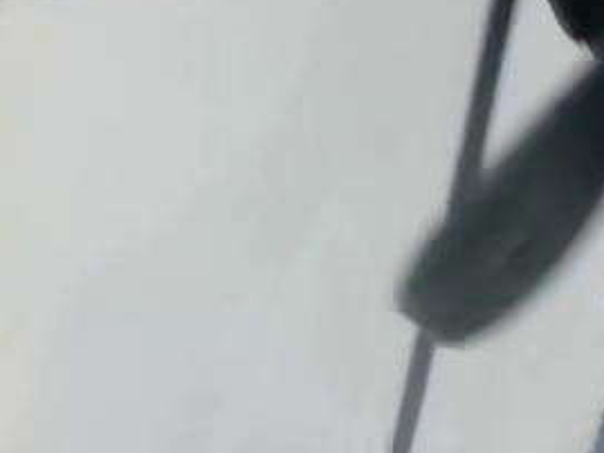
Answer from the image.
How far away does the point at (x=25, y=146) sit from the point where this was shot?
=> Roughly 0.712 m.
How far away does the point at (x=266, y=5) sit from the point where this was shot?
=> Roughly 0.549 m.
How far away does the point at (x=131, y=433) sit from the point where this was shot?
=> Roughly 0.603 m.
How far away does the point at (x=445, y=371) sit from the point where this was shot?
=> Roughly 0.449 m.
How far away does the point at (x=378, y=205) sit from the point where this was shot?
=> Roughly 0.483 m.
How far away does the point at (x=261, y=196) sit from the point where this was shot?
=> Roughly 0.539 m.
